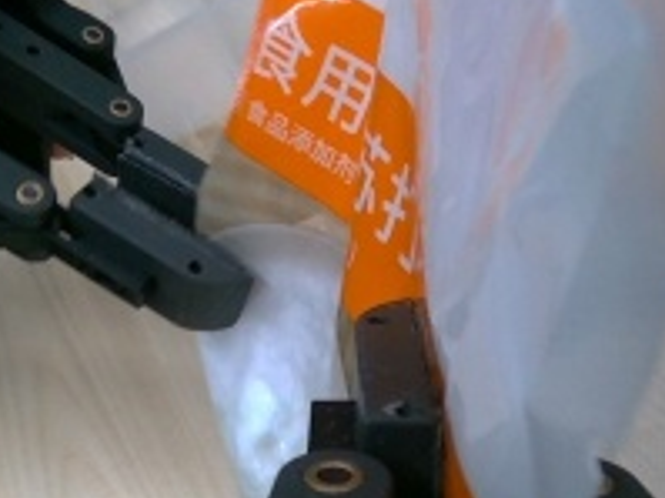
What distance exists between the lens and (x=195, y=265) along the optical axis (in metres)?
0.152

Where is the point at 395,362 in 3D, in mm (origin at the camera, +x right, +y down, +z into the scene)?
(8, 14, 90)

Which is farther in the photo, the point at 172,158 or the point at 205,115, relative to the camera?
the point at 205,115

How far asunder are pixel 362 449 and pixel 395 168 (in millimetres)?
46

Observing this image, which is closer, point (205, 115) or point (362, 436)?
point (362, 436)

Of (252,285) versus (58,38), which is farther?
(58,38)

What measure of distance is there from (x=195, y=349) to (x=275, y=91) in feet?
0.414

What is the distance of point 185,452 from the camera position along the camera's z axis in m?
0.216

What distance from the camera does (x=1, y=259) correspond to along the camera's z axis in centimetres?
29.3

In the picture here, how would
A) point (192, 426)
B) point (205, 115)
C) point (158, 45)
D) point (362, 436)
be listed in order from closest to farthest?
point (362, 436), point (192, 426), point (158, 45), point (205, 115)

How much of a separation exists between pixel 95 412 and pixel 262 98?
14.1 centimetres

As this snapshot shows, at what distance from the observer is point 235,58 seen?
29.2cm

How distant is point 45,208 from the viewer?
14.8cm

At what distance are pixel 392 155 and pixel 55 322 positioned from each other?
0.636 ft

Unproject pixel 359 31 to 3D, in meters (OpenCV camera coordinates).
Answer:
(0.004, -0.036, 0.123)

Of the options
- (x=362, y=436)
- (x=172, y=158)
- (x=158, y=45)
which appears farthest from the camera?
(x=158, y=45)

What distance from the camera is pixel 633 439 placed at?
18.5 cm

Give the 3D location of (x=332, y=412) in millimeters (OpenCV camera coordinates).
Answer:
(0, 21, 92)

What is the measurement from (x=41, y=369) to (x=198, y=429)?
0.227 feet

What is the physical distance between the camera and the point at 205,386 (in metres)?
0.230

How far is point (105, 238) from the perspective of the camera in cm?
15.1

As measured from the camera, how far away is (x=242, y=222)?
160 mm

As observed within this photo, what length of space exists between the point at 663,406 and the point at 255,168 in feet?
0.407
